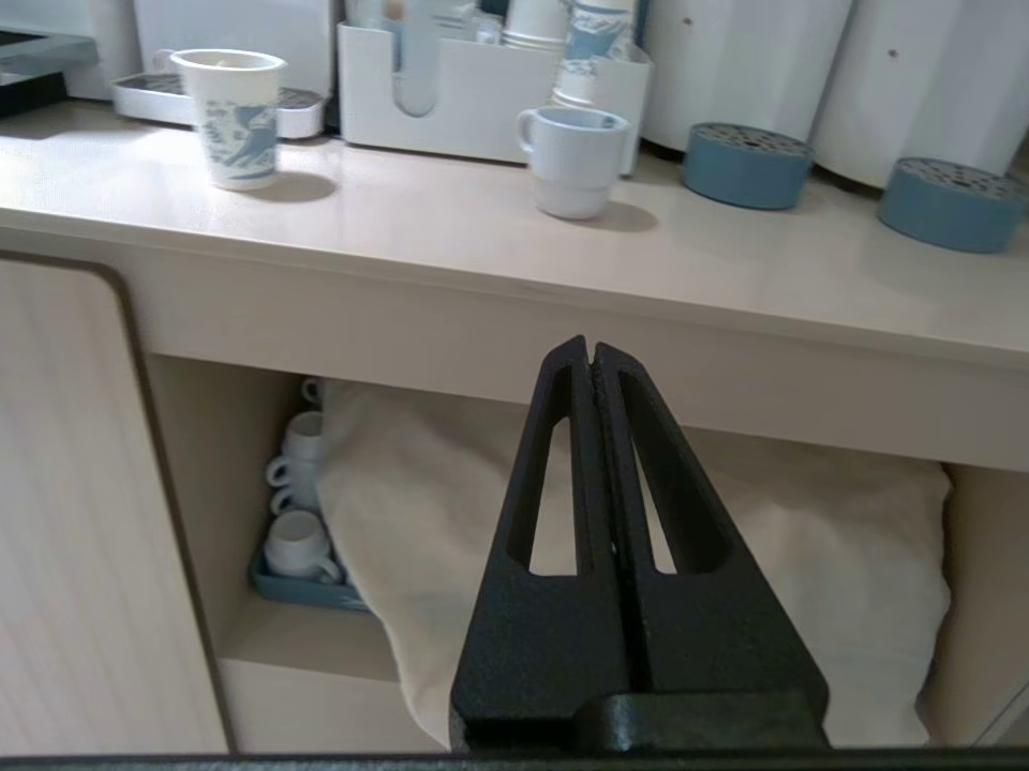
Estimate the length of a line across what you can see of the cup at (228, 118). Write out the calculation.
Physical size ~ 10.6 cm
Opposite edges: (228, 49), (228, 189)
Size in pixels = 189 - 49 = 140 px
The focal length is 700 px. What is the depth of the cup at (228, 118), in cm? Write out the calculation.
Distance from the camera = focal length * physical size / size in pixels = 700 * 10.6 / 140 = 53.0 cm
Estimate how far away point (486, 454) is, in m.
0.781
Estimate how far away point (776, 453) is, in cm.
78.4
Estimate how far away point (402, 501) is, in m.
0.755
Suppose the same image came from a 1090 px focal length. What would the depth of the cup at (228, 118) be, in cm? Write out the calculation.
Distance from the camera = focal length * physical size / size in pixels = 1090 * 10.6 / 140 = 82.5 cm
